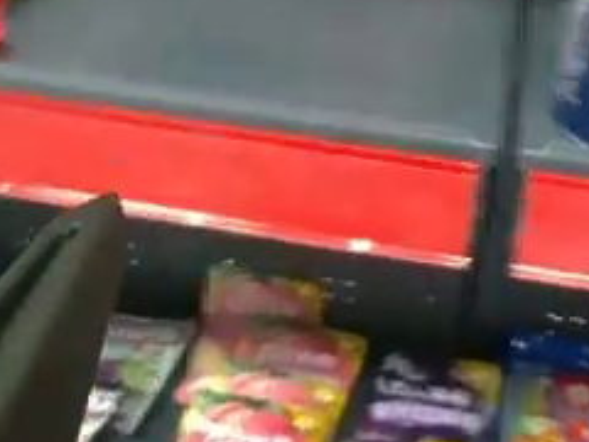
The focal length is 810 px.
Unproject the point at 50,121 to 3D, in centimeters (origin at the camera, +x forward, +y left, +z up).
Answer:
(33.2, 9.5, 3.8)

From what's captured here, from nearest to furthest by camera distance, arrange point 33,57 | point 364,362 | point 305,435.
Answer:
point 33,57 → point 305,435 → point 364,362

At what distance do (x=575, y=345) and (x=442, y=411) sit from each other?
14.2cm

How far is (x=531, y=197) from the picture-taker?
0.290m

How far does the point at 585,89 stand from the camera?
0.290 metres

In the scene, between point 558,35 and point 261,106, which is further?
point 558,35

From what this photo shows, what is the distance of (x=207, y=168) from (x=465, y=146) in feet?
0.322

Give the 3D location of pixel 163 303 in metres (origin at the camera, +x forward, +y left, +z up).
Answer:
(0.790, 0.124, -0.080)

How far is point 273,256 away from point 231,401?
162mm

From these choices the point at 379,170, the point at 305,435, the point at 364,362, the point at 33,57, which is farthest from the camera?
the point at 364,362

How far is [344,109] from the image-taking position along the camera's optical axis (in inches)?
12.36

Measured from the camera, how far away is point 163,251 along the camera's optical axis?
2.597ft

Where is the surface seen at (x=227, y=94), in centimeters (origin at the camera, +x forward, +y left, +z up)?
(32.1, 2.6, 4.8)

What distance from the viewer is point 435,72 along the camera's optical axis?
343 mm

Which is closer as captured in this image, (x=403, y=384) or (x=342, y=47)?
(x=342, y=47)

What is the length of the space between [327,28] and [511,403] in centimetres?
40.1

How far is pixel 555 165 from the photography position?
0.947ft

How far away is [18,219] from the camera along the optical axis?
0.821 meters

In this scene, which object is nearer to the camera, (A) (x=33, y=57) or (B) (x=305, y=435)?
(A) (x=33, y=57)

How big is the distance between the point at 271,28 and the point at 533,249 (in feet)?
0.530

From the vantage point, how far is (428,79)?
339 mm

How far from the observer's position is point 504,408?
651 mm

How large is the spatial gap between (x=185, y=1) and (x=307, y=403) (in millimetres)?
366
